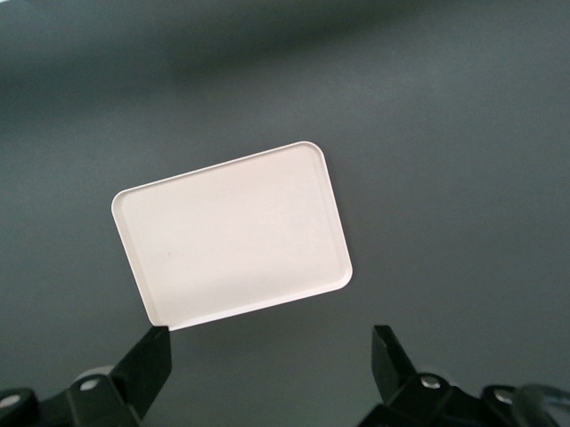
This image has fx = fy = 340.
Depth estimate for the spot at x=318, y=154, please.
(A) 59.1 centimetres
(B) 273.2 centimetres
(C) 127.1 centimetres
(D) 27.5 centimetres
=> A
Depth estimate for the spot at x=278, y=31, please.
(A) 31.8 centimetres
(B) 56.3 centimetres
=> B
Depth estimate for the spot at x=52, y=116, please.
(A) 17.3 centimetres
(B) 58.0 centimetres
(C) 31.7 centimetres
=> B
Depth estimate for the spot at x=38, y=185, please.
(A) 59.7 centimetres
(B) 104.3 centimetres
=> A
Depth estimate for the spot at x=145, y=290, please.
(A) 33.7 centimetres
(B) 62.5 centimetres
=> B
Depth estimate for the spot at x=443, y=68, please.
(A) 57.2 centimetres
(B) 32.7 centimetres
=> A
